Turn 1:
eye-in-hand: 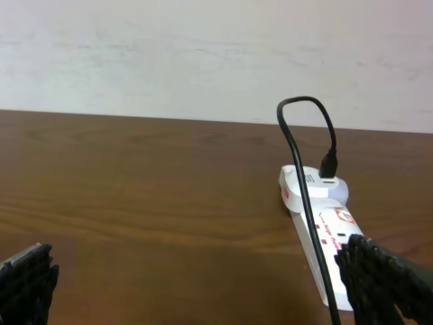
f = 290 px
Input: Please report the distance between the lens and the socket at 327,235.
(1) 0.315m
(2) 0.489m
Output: 1
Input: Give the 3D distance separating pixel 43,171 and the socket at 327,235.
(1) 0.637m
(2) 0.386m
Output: 2
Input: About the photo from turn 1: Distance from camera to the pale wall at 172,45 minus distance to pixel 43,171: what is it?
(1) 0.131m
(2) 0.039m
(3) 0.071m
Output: 1
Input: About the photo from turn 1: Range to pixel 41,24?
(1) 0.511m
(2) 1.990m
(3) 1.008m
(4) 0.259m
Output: 1
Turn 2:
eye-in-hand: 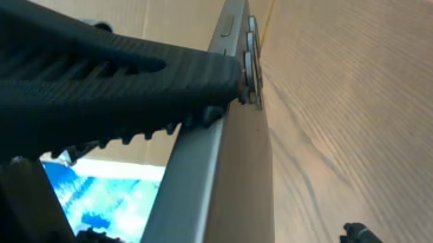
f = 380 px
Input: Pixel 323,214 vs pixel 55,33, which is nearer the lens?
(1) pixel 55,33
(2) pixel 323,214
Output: 1
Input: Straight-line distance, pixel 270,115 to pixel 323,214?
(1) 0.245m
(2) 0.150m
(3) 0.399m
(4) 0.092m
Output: 1
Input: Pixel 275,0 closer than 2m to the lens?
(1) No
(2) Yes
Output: 2
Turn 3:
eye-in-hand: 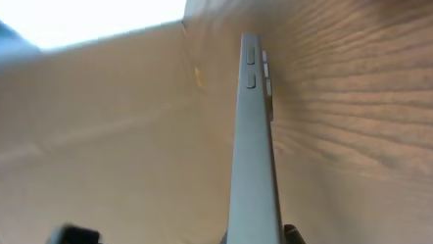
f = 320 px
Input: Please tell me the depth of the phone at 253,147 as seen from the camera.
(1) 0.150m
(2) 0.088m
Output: 2
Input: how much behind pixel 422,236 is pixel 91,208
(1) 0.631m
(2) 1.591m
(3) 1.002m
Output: 1
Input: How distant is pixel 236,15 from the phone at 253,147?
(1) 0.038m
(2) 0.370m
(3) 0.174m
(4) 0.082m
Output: 2
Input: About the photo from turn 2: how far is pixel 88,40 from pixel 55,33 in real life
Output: 0.007m
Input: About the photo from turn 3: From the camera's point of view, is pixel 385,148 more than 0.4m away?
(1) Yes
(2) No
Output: 2
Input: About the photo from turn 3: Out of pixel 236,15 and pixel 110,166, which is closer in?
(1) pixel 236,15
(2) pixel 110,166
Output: 1
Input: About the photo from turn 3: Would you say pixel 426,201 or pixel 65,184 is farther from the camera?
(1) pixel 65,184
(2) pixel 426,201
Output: 1
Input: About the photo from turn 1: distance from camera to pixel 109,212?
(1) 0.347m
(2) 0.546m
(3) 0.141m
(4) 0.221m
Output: 1
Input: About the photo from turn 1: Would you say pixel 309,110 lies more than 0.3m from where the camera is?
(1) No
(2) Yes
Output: 2
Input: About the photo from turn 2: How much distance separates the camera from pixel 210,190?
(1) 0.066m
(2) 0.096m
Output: 1
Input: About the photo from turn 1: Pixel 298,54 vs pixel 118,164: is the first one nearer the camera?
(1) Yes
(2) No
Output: 2
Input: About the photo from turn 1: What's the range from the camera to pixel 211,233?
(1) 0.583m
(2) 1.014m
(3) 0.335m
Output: 3
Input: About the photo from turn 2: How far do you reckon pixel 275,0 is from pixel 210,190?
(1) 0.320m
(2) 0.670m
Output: 2
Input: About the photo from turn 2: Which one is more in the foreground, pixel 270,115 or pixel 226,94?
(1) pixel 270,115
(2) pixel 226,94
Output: 2
